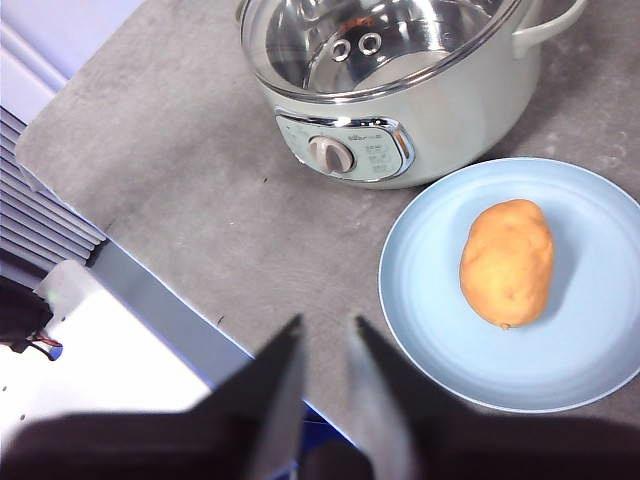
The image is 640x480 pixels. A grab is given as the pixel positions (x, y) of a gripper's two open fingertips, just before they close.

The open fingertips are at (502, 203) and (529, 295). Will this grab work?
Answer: No

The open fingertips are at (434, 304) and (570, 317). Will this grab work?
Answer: No

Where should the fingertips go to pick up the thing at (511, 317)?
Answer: [[450, 256], [570, 277]]

